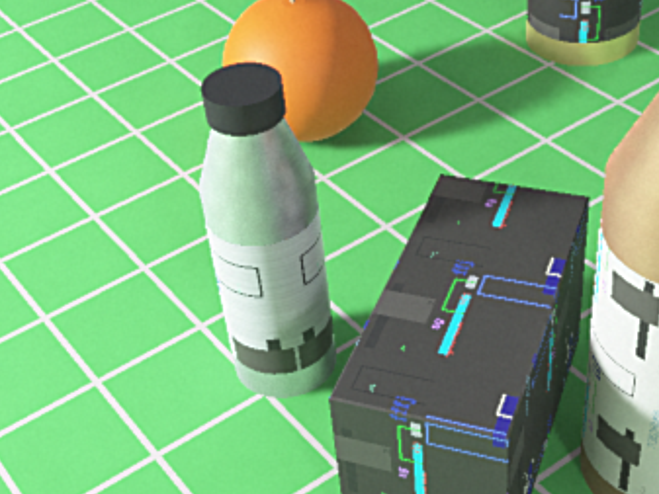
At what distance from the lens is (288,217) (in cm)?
43.7

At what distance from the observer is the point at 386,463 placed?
0.397m

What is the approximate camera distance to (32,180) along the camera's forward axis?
637 millimetres

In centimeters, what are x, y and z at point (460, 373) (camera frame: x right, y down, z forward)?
(4.4, 4.3, 38.8)

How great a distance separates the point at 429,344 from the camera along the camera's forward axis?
1.311 feet

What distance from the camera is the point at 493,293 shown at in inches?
16.39

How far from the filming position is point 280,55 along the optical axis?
23.21 inches

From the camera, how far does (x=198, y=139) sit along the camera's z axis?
654 mm

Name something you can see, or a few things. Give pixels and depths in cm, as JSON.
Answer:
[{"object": "box", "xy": [462, 375], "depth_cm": 38.7}, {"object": "bottle", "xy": [264, 235], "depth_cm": 43.8}]

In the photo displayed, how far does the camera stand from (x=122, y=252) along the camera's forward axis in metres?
0.582
